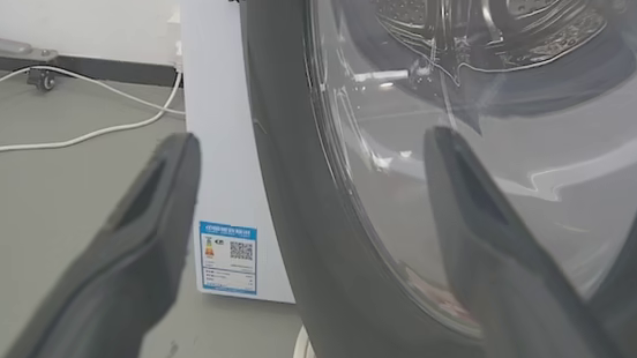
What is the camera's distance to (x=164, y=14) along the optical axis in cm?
114.6

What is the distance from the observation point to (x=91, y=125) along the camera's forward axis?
3.636ft

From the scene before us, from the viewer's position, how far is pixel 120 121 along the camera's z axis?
1119mm

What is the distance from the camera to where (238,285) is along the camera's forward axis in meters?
0.724

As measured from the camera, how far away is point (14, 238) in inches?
33.58

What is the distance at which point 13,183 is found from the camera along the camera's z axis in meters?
0.953

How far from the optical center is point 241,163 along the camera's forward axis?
0.605 meters
